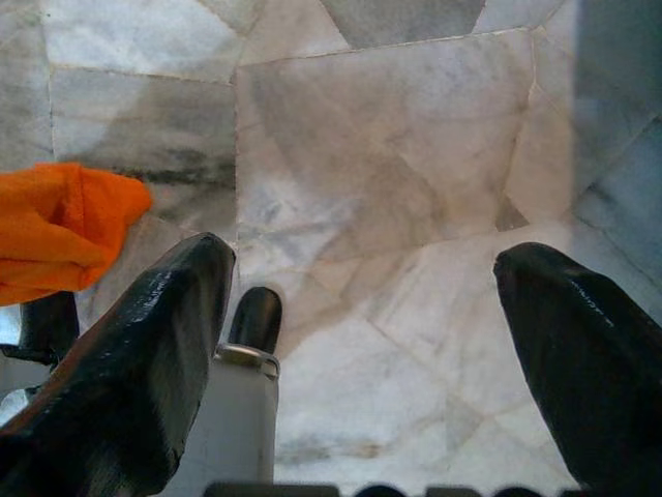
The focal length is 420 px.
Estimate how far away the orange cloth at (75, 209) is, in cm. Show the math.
Actual size ≈ 17.5 cm
Opposite edges: (75, 164), (75, 290)
Apparent size = 290 − 164 = 126 px
Distance = focal length × actual size / apparent size = 420 × 17.5 / 126 = 58.3 cm
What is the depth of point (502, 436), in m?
0.664
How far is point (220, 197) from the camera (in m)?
0.632
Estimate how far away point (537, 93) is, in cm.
67.8
